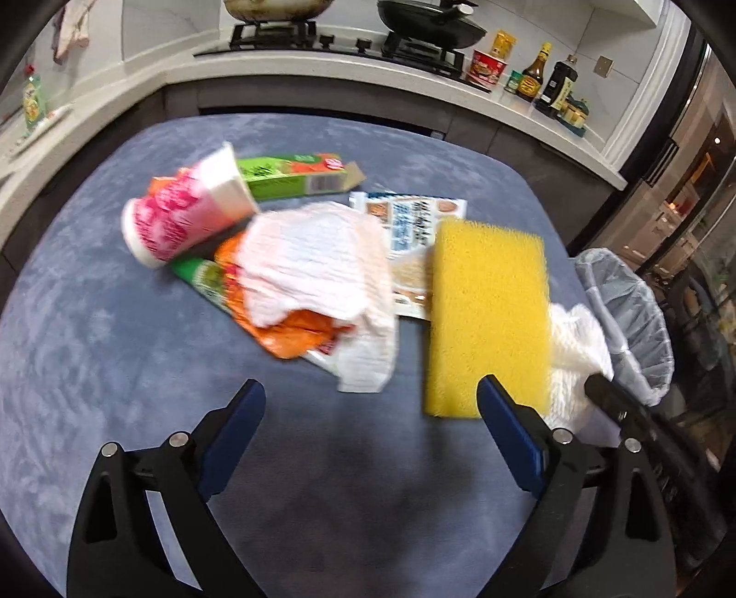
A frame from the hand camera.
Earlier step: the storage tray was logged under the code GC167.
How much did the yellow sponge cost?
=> The photo can't tell that.
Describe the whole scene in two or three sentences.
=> A black two-fingered gripper reaches over a blue-grey surface holding a yellow sponge, a tipped cup, a cloth and some colourful packaging. Behind it, a kitchen counter holds a stove with pans and several bottles. A bin with a plastic liner stands to the right.
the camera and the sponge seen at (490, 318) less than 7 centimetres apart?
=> nope
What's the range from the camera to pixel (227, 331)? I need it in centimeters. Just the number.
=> 16.5
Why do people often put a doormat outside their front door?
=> It lets people wipe dirt and water off their shoes before coming inside.
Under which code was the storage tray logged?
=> The storage tray was logged under the code GC167.
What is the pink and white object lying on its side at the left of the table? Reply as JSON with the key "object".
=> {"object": "cup"}
